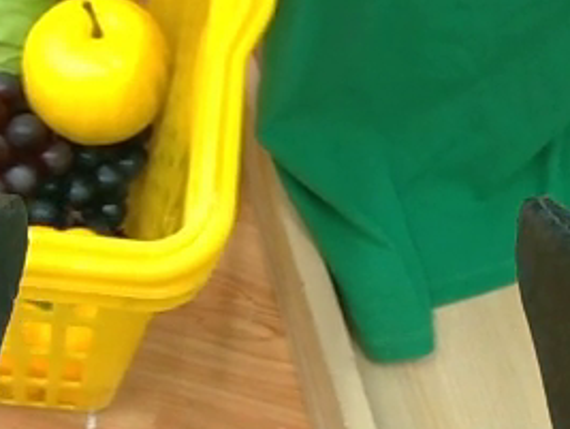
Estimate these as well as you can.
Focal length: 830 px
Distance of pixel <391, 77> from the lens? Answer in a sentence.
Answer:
The estimated depth of pixel <391, 77> from the camera is 445 millimetres.
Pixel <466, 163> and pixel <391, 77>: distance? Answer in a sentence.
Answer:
The Euclidean distance from pixel <466, 163> to pixel <391, 77> measures 98 millimetres.
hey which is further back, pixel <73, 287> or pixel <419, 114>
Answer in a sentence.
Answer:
Of pixel <73, 287> and pixel <419, 114>, the one with the larger depth is pixel <419, 114>.
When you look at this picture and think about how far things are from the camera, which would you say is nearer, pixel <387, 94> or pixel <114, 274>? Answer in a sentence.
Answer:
Out of pixel <387, 94> and pixel <114, 274>, closest to the camera is pixel <114, 274>.
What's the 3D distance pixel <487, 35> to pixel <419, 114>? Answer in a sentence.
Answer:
The distance separating pixel <487, 35> and pixel <419, 114> is roughly 66 millimetres.
